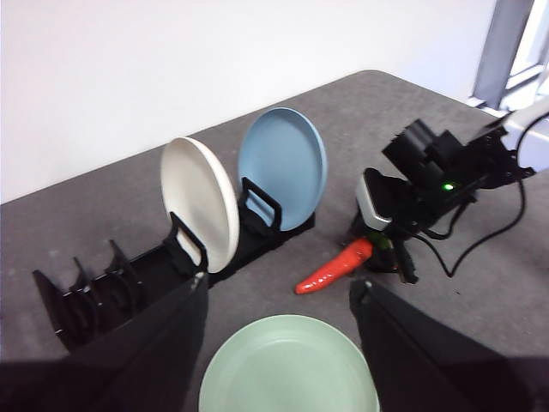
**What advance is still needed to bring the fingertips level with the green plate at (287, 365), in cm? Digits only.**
27.8

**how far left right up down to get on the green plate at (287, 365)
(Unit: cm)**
0.9 to the right, 29.0 down

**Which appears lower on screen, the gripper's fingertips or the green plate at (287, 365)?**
the green plate at (287, 365)

